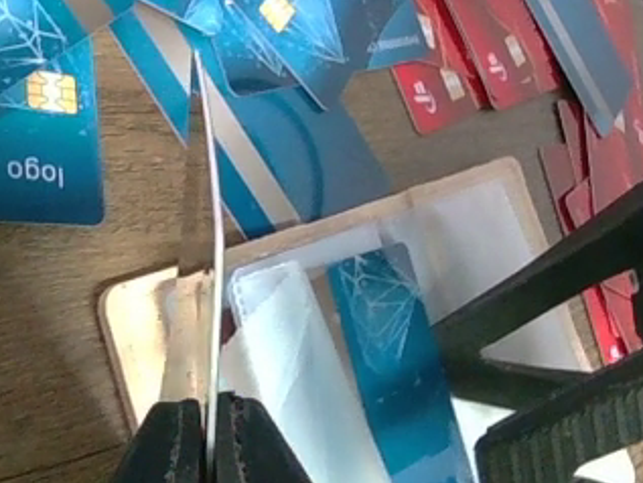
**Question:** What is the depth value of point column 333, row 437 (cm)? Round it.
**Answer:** approximately 17cm

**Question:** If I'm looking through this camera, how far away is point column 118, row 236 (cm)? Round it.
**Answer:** approximately 16cm

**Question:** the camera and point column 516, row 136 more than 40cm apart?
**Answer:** no

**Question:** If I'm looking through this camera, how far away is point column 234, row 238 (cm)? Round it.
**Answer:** approximately 18cm

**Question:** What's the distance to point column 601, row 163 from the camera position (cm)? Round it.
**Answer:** approximately 31cm

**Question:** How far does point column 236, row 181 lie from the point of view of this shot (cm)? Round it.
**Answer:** approximately 18cm

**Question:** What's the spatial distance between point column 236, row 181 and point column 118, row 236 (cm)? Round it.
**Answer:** approximately 3cm

